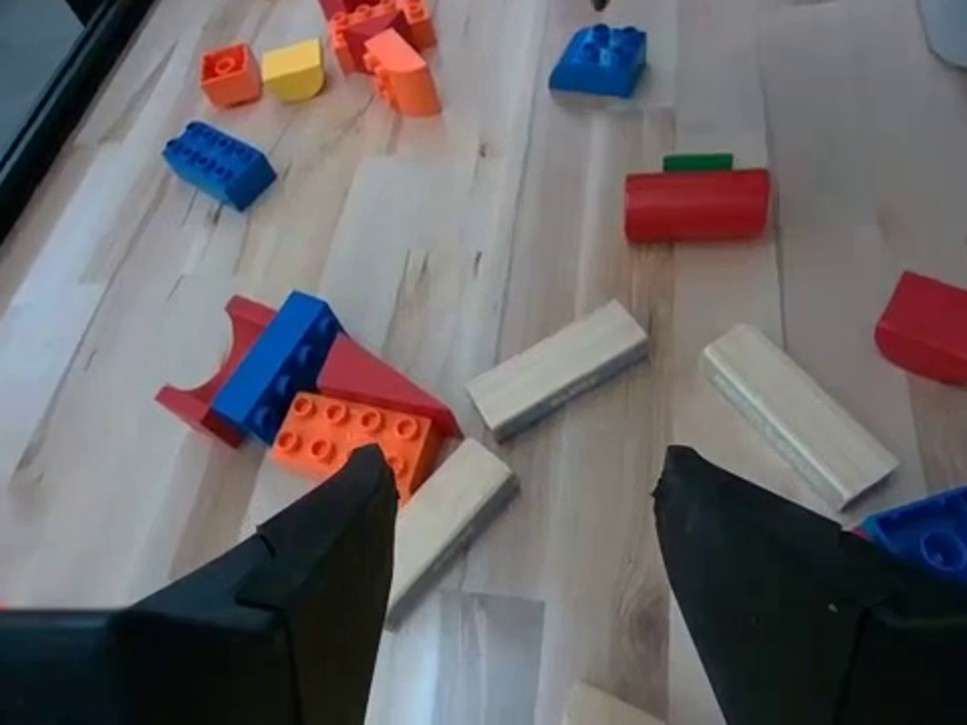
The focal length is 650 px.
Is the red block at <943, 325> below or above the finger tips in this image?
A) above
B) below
A)
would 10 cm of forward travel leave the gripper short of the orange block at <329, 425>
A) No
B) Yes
B)
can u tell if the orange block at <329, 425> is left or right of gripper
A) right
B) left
B)
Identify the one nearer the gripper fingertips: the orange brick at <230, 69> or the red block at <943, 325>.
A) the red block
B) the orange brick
A)
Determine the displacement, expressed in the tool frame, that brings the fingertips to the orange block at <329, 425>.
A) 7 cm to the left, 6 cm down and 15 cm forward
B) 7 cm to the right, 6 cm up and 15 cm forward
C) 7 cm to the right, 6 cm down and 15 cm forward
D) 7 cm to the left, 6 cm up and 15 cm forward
A)
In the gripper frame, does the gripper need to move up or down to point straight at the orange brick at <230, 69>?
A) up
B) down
A)
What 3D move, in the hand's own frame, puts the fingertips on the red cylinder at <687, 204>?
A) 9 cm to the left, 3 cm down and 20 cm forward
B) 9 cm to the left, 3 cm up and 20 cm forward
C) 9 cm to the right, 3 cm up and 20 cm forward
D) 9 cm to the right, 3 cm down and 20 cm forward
C)
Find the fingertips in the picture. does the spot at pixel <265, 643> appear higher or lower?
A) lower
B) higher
A)
